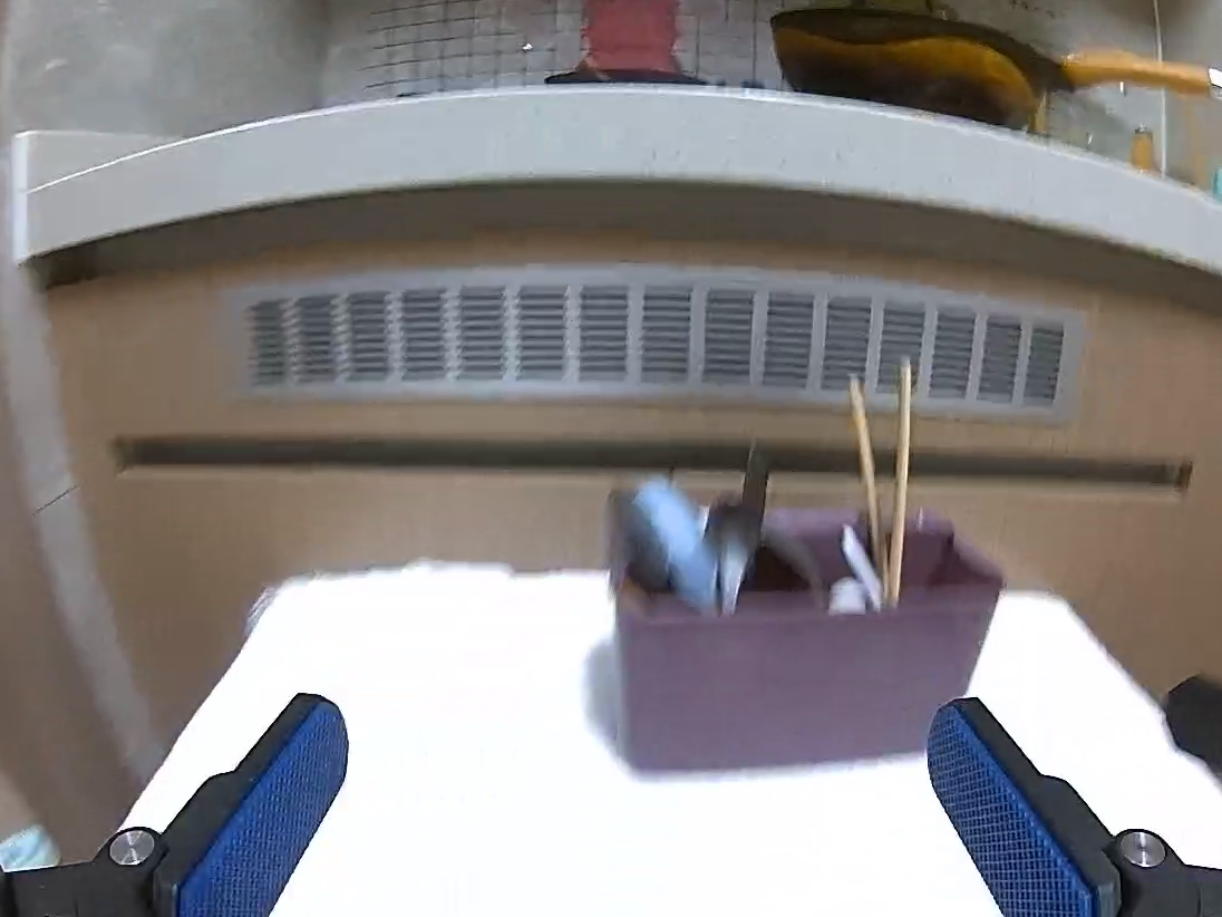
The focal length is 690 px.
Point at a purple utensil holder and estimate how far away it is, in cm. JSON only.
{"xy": [773, 684], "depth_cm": 30.1}
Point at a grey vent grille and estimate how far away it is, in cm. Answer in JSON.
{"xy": [456, 331], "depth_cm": 40.9}
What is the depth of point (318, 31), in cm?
77.2
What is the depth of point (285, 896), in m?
0.233
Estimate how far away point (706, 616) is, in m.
0.285
